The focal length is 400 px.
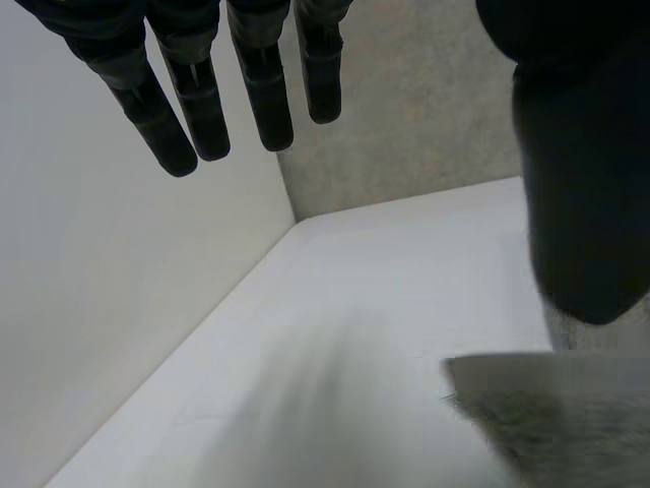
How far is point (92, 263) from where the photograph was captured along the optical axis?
1.099 feet

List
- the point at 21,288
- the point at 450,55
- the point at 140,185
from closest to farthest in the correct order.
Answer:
the point at 21,288 → the point at 140,185 → the point at 450,55

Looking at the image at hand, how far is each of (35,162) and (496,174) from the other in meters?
0.642

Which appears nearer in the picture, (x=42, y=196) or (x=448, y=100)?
(x=42, y=196)

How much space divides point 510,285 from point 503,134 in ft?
1.341

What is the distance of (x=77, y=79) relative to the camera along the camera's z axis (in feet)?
1.157

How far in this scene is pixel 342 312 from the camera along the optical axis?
1.226 feet

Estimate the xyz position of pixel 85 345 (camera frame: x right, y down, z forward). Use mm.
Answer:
(-192, 78, 316)

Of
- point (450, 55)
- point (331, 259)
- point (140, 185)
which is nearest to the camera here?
point (140, 185)

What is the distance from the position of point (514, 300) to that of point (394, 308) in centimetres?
9.8

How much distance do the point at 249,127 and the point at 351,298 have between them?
0.396 meters

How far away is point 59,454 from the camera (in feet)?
0.923

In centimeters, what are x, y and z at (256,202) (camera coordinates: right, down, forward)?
(-11.1, -7.1, 63.7)

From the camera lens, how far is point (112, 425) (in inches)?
12.13

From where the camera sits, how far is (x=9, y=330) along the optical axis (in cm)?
26.7

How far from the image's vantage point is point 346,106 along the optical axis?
69.8 centimetres

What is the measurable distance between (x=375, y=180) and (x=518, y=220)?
302 mm

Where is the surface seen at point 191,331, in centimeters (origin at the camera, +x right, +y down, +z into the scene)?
(-14.5, 9.1, 43.0)

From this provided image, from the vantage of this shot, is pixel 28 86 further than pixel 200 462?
Yes

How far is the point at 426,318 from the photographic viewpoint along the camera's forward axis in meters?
0.327

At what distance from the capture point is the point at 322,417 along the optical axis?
25.2 cm

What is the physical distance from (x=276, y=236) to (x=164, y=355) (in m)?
0.328

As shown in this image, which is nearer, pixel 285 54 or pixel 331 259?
pixel 331 259
